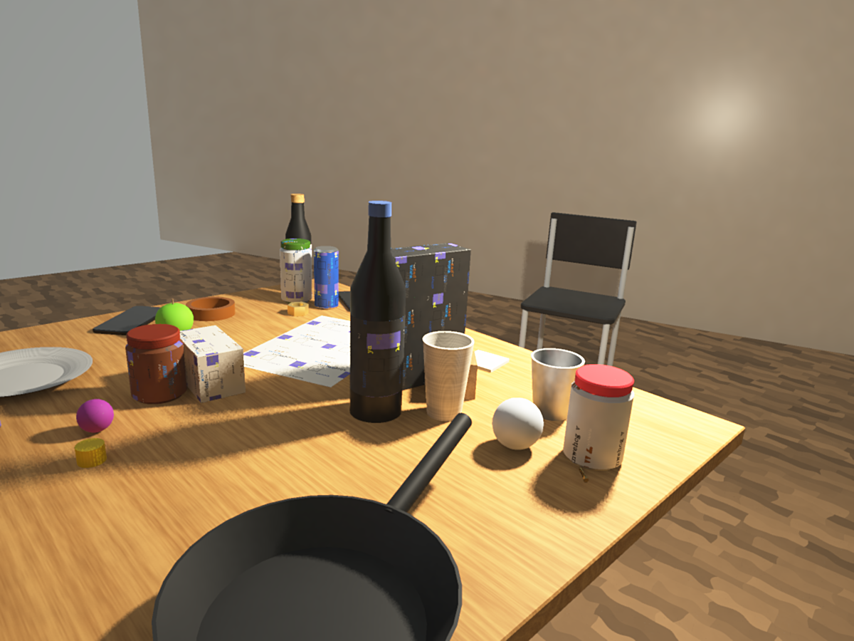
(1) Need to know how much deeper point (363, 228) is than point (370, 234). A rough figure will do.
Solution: 4.2 m
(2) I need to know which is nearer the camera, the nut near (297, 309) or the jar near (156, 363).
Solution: The jar
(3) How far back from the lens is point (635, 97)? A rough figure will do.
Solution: 3.9 m
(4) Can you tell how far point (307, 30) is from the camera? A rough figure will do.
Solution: 4.7 m
